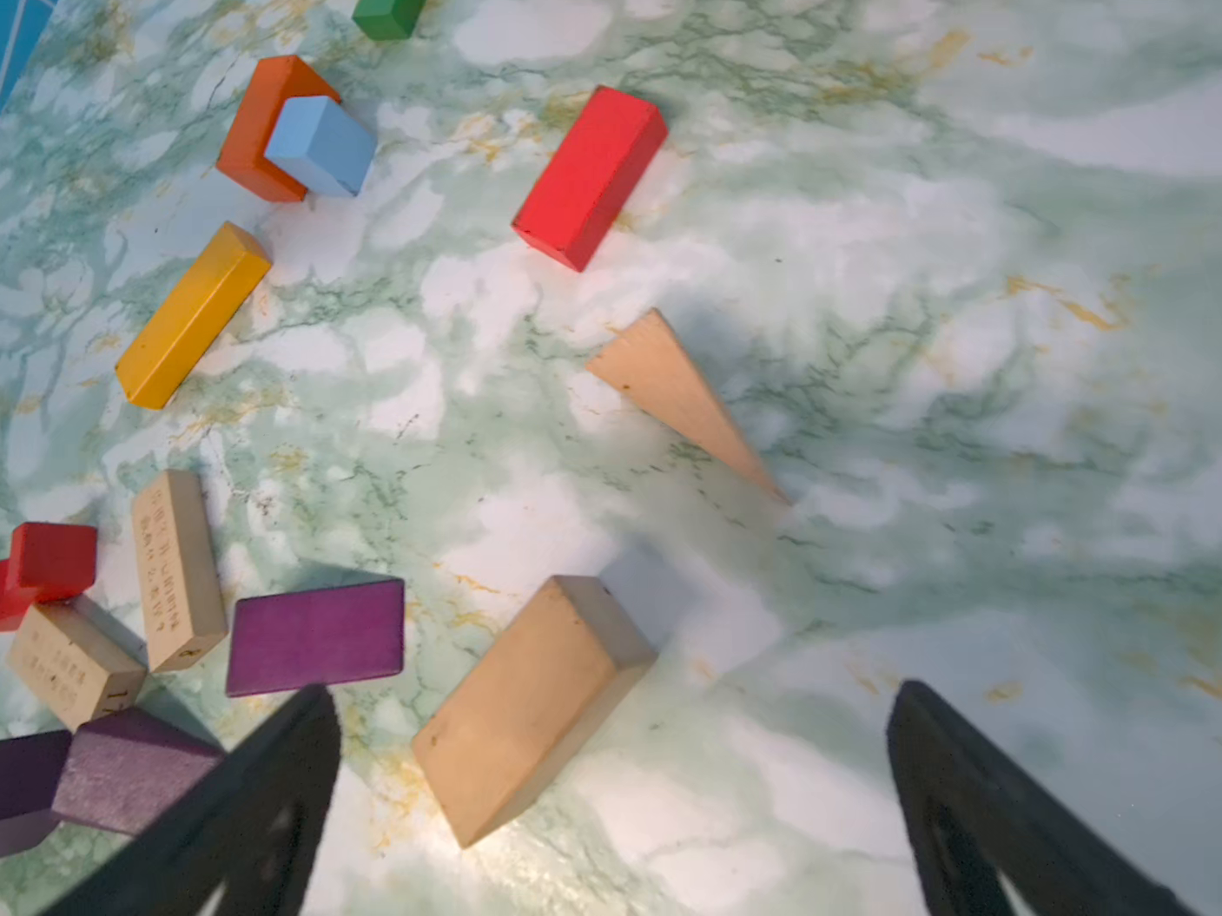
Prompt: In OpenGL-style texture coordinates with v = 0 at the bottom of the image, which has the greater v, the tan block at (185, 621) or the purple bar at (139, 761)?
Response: The tan block

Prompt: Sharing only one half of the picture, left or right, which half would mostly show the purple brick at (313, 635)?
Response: Left

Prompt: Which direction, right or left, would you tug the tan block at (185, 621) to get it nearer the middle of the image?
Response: Right

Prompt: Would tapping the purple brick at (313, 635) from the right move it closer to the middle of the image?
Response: No

